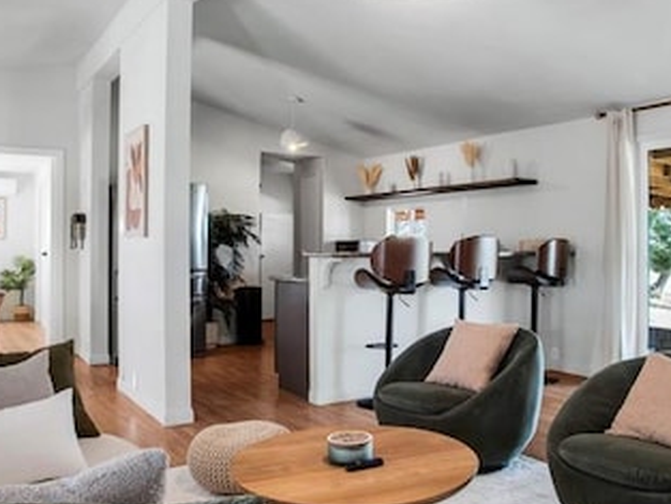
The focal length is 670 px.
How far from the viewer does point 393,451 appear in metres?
2.52

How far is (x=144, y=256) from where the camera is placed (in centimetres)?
489

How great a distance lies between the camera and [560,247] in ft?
19.6

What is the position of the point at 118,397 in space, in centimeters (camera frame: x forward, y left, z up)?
(527, 170, -115)

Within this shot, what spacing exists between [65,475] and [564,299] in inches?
206

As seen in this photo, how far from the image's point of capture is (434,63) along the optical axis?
566cm

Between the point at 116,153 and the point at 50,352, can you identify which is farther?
the point at 116,153

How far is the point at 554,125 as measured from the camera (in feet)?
21.3

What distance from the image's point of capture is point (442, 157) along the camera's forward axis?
26.2 feet

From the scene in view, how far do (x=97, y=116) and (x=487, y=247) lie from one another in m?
4.10

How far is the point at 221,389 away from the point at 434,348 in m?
2.32

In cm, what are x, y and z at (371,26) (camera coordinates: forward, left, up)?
(521, -28, 173)

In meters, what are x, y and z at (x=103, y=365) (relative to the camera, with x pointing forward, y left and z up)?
(6.77, 2.33, -1.15)

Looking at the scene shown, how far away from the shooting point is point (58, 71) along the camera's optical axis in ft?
23.7

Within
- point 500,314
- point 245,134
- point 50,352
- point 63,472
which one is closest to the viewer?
point 63,472

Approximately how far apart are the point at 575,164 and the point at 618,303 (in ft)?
4.62

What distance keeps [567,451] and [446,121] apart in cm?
500

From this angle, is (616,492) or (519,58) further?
(519,58)

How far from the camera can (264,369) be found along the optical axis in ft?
21.3

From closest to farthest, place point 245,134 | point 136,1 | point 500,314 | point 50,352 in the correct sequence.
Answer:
point 50,352 → point 136,1 → point 500,314 → point 245,134

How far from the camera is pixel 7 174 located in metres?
10.5

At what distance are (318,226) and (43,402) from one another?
288 inches
